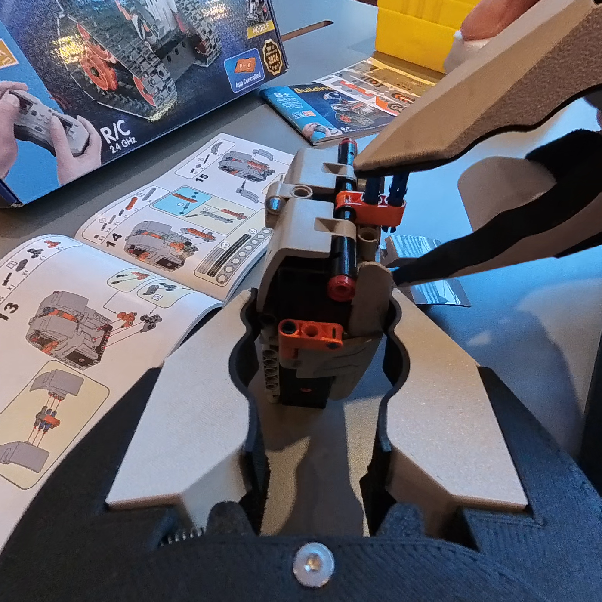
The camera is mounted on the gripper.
What's the range from the camera to the spot at pixel column 192, row 360? Report lengths in meters. Number only.
0.097
Guess how far the spot at pixel column 34, row 209 is from the lens. Report lengths in meters. Number only.
0.282
the depth at the spot at pixel column 265, row 169? Report lengths in meters. Number only.
0.327
